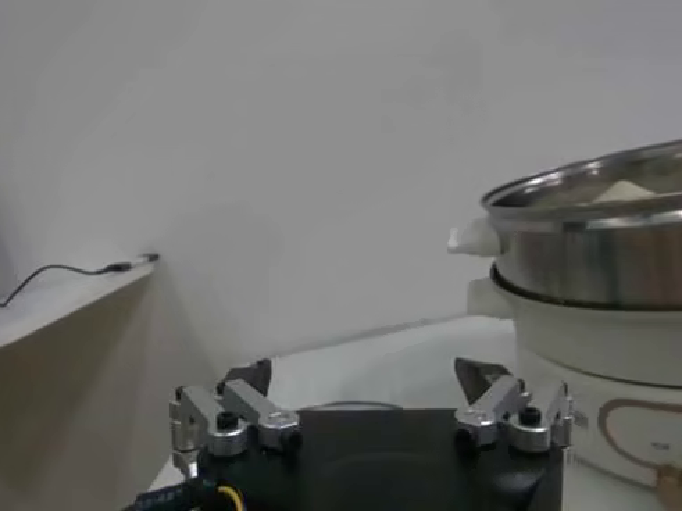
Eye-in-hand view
Operator: please estimate depth for pixel [75, 39]
Robot: Around 27.9 inches
Operator: Estimate how far pixel [453, 268] lies from pixel [52, 110] in the physical scene.
Robot: Around 27.5 inches
Operator: What's the distance from my viewpoint to pixel [521, 171]?
Robot: Around 27.7 inches
Operator: What distance separates pixel [635, 42] from pixel [479, 143]?
Robot: Around 9.9 inches
Operator: Depth estimate for pixel [52, 110], please.
Robot: Around 28.9 inches
